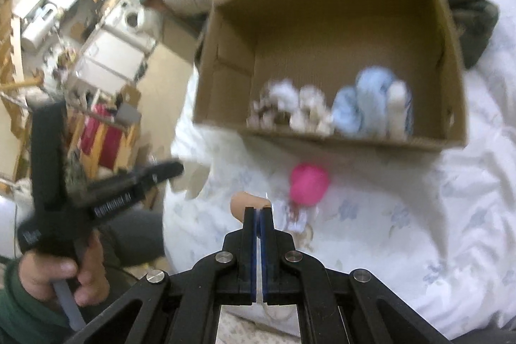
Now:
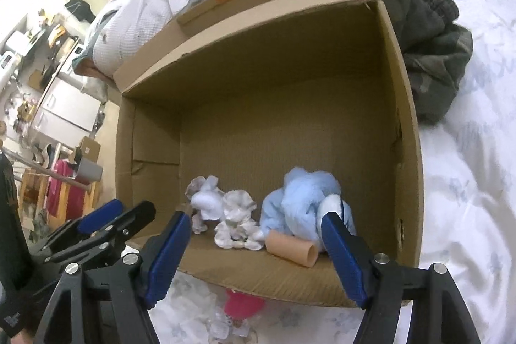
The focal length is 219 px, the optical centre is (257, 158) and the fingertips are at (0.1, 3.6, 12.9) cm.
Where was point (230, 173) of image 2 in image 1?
[300, 81]
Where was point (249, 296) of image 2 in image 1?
[317, 167]
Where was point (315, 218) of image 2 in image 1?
[385, 97]
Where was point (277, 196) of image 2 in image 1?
[346, 90]
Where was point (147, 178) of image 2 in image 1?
[226, 77]
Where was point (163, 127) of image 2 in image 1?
[243, 40]
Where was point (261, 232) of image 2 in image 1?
[332, 116]
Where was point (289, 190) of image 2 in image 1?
[363, 77]
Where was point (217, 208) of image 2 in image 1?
[293, 99]
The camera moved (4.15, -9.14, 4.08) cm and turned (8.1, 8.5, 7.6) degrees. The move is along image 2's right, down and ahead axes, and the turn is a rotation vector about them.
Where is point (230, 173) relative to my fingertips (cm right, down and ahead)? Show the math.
Match in image 1: (300, 81)
Lens distortion: too large to triangulate
Estimated depth ≈ 26.3 cm
Right of the camera = (x - centre x) · depth / focal length = (230 - 257) · 26.3 / 219 = -3.2 cm
Down from the camera = (y - centre y) · depth / focal length = (173 - 158) · 26.3 / 219 = 1.8 cm
Offset = (right, down, depth) - fingertips = (-3.2, 1.8, 26.3) - (0.1, 3.6, 12.9) = (-3.3, -1.8, 13.4) cm
Would closing now pinch that exact spot? no
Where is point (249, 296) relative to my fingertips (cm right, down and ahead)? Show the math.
Match in image 1: (317, 167)
Lens distortion: too large to triangulate
Estimated depth ≈ 18.4 cm
Right of the camera ≈ -0.8 cm
Down from the camera ≈ 13.5 cm
Offset = (right, down, depth) - fingertips = (-0.8, 13.5, 18.4) - (0.1, 3.6, 12.9) = (-0.9, 9.9, 5.5) cm
Would closing now pinch that exact spot? no
